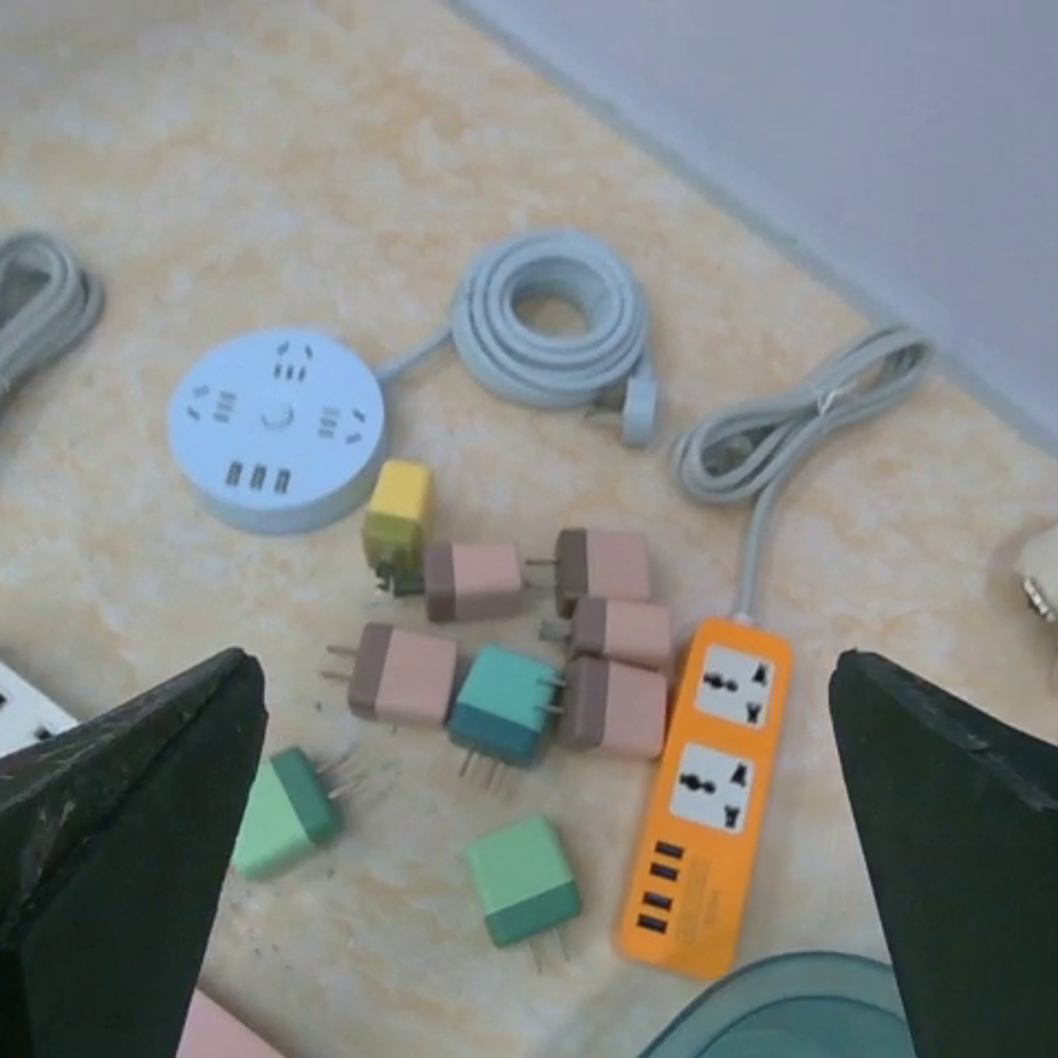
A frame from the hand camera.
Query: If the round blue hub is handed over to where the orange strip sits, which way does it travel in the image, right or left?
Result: Right
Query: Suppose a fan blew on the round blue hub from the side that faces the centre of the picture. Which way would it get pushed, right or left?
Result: Left
